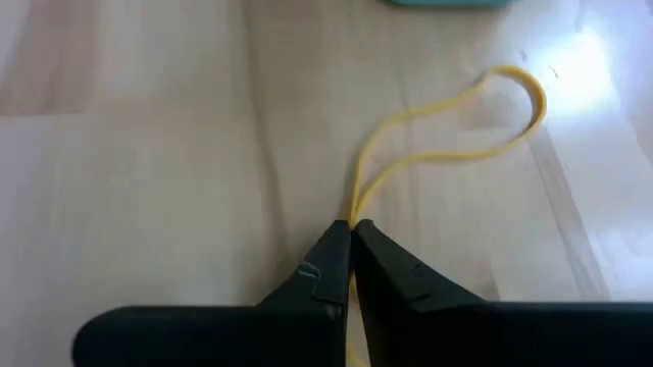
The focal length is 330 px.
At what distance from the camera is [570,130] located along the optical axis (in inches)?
5.63

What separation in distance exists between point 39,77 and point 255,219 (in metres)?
0.09

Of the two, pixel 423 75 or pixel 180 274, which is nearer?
pixel 180 274

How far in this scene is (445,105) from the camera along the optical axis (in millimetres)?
137

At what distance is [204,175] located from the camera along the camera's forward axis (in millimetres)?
113

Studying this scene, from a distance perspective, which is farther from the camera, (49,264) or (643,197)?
(643,197)

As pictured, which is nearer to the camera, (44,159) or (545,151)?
(44,159)

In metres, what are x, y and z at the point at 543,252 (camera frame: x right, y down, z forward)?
(0.082, 0.026, 0.123)

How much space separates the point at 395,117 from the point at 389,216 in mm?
40

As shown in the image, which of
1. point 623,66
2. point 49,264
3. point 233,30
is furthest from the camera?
point 623,66

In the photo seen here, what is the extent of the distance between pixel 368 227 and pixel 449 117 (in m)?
0.07

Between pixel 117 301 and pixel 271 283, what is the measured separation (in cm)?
4.5

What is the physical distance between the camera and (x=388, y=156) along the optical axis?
12.5 centimetres

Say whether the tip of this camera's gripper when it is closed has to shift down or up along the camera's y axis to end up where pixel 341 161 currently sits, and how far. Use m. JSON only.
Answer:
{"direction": "up", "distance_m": 0.026}

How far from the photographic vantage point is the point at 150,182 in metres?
0.11

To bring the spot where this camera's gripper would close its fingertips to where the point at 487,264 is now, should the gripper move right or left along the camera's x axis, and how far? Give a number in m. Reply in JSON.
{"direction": "right", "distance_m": 0.048}

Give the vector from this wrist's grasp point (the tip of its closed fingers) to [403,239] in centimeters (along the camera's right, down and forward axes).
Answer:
(1.8, 0.1, 0.7)

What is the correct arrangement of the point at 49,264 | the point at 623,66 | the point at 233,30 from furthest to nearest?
the point at 623,66 > the point at 233,30 > the point at 49,264

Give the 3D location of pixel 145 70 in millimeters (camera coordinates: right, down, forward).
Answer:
(-66, -41, 121)

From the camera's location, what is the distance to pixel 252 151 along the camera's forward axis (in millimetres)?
118

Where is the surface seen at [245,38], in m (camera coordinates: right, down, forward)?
(-0.031, -0.058, 0.132)

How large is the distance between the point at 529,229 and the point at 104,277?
0.15 metres

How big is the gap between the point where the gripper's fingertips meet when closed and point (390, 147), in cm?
3.9

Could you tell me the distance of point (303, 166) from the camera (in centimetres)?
11.9

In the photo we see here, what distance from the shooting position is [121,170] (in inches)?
4.29

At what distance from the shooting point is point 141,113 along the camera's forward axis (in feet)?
0.38
